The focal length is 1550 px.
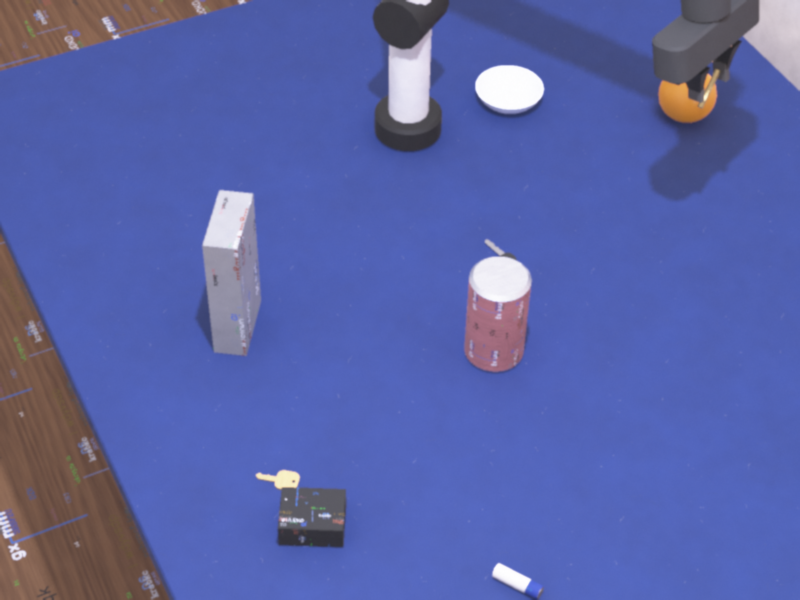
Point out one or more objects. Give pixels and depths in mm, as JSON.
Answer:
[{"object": "bowl", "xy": [509, 89], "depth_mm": 2043}, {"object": "box", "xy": [232, 272], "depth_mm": 1629}]

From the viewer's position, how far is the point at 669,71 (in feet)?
5.300

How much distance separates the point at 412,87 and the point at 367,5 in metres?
0.310

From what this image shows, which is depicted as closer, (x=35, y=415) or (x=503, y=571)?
(x=503, y=571)

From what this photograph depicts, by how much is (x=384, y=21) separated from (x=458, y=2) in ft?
1.208

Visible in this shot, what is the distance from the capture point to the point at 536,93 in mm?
2021

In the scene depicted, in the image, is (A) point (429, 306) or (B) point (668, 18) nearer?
(A) point (429, 306)

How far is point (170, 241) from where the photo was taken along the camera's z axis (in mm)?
1847

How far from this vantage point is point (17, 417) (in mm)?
2525

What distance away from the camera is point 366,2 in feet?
7.132

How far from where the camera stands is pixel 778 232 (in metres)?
1.874

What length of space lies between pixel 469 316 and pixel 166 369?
339 millimetres

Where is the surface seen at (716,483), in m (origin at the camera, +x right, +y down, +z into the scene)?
(0.330, 0.191, 1.618)

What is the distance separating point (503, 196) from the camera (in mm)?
1909

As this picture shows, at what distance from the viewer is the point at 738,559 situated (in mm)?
1554

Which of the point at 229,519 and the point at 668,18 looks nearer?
the point at 229,519

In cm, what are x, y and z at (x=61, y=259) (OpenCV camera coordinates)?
(-39.8, -4.8, 182.4)

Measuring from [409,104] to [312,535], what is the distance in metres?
0.619
